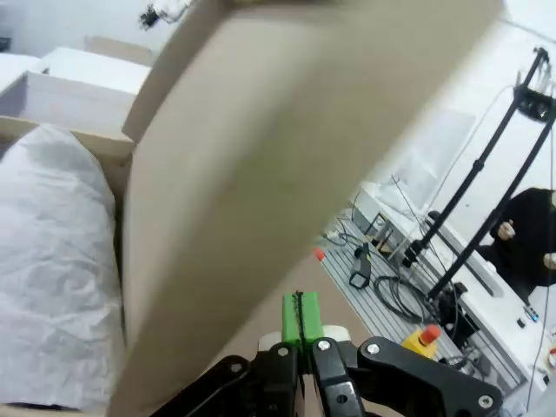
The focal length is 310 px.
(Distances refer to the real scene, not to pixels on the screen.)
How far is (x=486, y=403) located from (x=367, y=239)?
108.2 cm

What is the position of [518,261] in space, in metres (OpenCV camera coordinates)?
(1.241, 0.189, 1.343)

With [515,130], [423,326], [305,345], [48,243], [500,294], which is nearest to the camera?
[305,345]

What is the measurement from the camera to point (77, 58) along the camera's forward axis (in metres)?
0.520

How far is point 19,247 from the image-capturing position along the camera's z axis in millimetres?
181

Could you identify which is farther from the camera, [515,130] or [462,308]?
[515,130]

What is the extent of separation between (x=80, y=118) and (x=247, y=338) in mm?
436

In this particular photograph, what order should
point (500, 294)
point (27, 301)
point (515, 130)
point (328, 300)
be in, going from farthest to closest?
point (515, 130)
point (500, 294)
point (328, 300)
point (27, 301)

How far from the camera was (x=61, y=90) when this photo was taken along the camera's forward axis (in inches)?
14.91

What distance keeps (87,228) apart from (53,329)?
119 mm

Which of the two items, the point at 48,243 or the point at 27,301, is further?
the point at 48,243

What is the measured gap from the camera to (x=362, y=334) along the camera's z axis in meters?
0.460

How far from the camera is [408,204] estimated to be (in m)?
1.164

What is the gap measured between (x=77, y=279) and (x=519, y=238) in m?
1.858

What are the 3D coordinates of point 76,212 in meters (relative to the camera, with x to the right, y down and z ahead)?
(-0.194, -0.012, 0.248)

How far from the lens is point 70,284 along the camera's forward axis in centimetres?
20.2

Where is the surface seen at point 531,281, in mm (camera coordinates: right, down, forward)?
(1287, 294, 1266)

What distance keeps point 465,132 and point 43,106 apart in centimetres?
120.4

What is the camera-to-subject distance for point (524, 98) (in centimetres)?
74.6

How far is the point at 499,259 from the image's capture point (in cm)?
142.3

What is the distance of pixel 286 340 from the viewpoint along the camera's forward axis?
110 mm

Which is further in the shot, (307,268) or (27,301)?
(307,268)

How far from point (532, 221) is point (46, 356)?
194.7cm
